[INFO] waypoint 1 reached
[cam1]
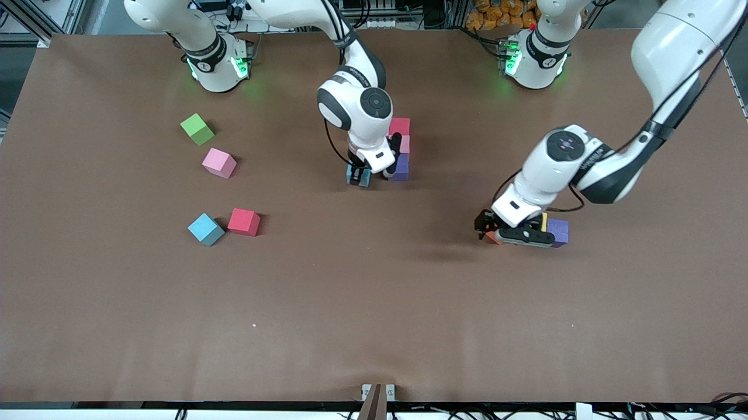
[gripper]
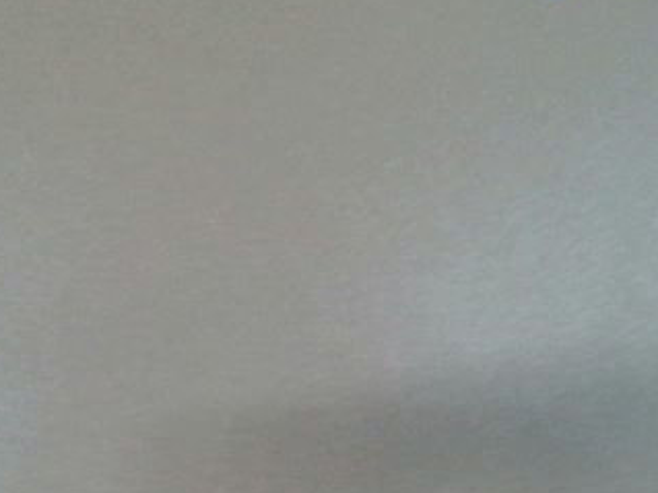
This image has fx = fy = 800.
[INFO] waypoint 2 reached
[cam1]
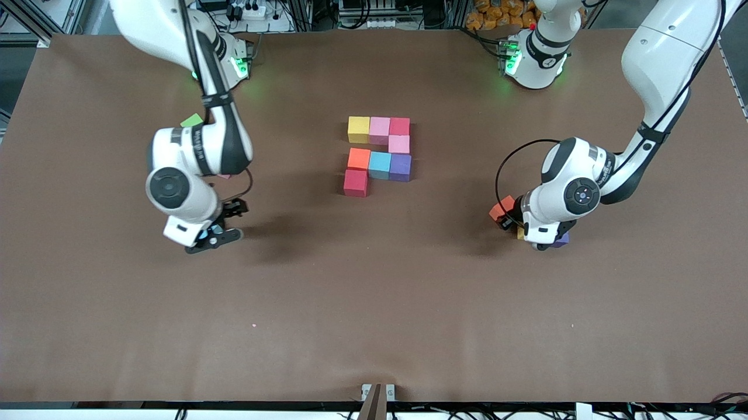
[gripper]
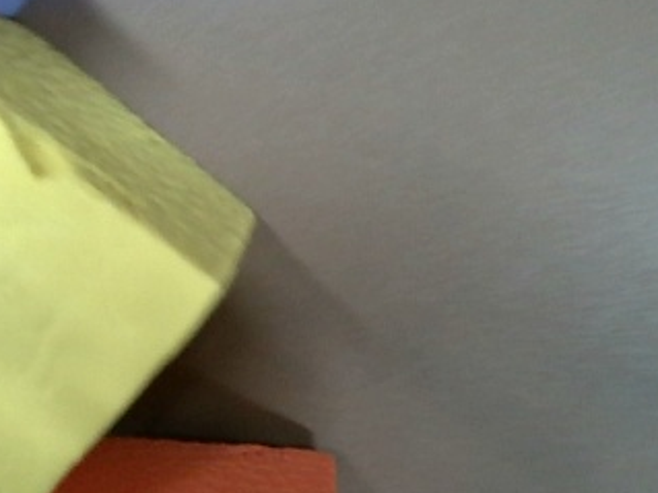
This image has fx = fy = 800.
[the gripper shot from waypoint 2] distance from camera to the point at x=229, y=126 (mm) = 157
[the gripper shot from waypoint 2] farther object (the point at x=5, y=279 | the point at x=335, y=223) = point at x=335, y=223
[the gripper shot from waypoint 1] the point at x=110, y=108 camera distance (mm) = 262
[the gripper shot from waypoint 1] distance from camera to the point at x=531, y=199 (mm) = 283
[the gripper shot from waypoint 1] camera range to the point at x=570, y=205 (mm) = 285
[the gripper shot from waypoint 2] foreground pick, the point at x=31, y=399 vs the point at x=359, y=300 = point at x=31, y=399
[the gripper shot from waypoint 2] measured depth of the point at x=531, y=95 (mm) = 159
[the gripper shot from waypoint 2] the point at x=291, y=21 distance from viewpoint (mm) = 154
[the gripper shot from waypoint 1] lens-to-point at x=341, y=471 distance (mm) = 250
